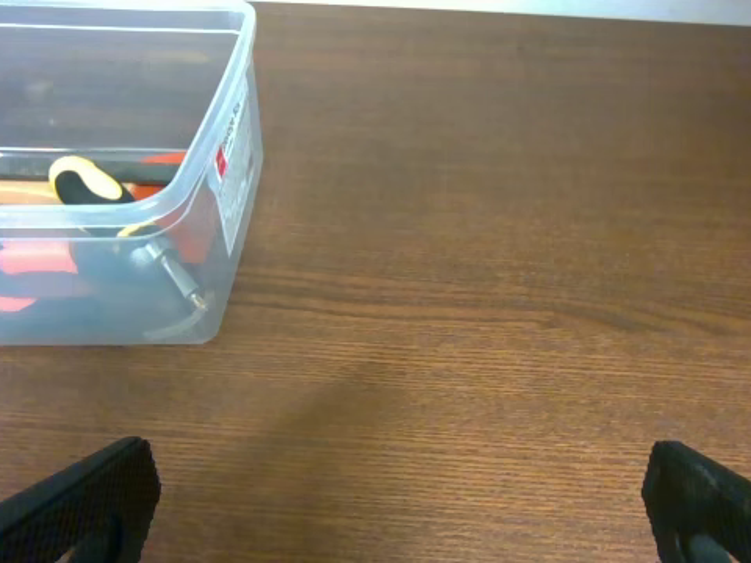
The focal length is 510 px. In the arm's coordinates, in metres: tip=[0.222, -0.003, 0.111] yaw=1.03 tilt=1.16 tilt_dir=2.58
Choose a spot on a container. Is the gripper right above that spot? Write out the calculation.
Container: at (113, 80)
Spot straight below the gripper: below the image
Offset right in the image ≈ -0.175 m
Offset up in the image ≈ 0.261 m
Image right, in the arm's axes = (cos(yaw), sin(yaw)) = (cos(1.03), sin(1.03)) = (0.515, 0.857)
Image up, in the arm's axes = (-sin(yaw), cos(yaw)) = (-0.857, 0.515)
Move = offset right * image right + offset up * image up = -0.175 * (0.515, 0.857) + 0.261 * (-0.857, 0.515) = (-0.314, -0.016) m
Goal = tip + move = (0.222, -0.003) + (-0.314, -0.016) = (-0.092, -0.019) m
Distance to move = sqrt((-0.314)^2 + (-0.016)^2) = 0.314 m
Lined up (within 0.02 m)? 0.314 >= 0.02, so no
